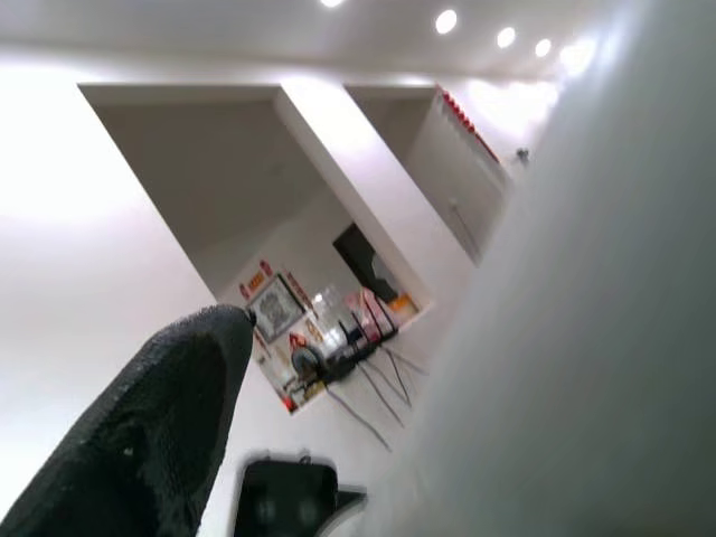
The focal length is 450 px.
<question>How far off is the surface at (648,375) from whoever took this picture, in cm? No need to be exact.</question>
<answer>around 9 cm</answer>
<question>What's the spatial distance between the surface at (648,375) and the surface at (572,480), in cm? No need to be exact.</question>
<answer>around 3 cm</answer>
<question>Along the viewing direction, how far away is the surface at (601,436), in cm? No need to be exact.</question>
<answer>around 7 cm</answer>
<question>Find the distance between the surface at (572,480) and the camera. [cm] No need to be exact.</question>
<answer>around 7 cm</answer>
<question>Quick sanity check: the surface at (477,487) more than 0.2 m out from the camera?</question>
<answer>no</answer>
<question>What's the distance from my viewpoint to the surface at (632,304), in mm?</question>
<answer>around 102 mm</answer>
